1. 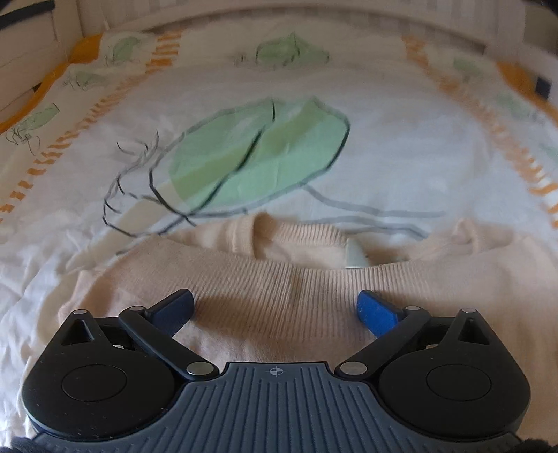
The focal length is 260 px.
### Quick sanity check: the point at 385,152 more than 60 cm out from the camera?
no

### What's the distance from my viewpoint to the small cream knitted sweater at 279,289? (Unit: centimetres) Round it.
15 cm

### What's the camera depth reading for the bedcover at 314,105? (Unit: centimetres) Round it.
33 cm

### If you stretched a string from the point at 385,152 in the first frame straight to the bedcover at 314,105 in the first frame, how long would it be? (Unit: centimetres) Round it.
14 cm

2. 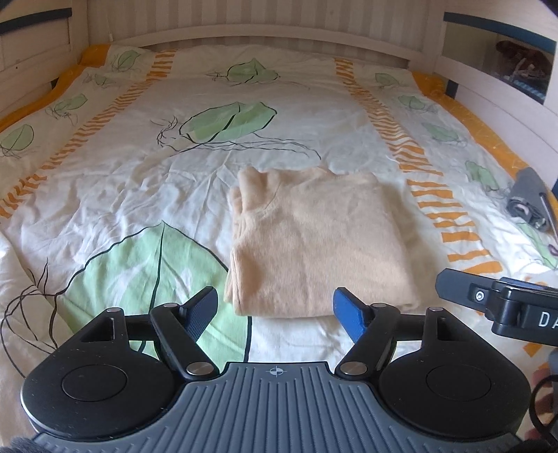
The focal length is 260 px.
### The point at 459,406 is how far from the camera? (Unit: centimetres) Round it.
4 cm

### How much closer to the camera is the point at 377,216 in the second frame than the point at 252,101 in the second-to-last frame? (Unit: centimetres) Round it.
10 cm

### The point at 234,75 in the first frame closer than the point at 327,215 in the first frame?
no

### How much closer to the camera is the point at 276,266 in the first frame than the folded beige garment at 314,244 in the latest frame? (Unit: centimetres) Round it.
9 cm

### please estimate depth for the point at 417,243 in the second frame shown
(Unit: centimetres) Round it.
30 cm

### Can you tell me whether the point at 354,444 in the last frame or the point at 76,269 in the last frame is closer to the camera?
the point at 354,444 in the last frame

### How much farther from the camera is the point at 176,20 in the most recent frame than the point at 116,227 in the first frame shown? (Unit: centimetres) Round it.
67 cm

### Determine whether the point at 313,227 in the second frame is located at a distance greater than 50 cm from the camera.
no

